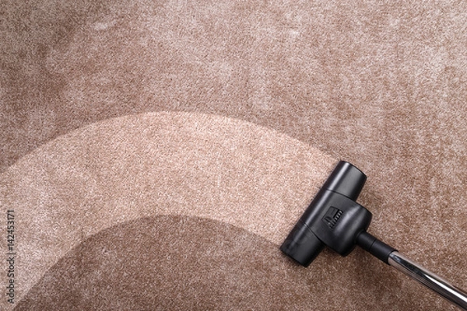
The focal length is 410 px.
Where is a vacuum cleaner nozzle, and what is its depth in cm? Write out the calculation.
Location: (335, 220)
Endpoints: (301, 263), (366, 176)
Size in pixels = √((366 − 301)² + (263 − 176)²) = 109 px
Real size ≈ 26.5 cm
Distance = focal length × real size / size in pixels = 410 × 26.5 / 109 = 99.7 cm
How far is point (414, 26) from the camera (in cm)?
112.3
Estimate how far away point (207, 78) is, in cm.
111.1
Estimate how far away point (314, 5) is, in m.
1.132
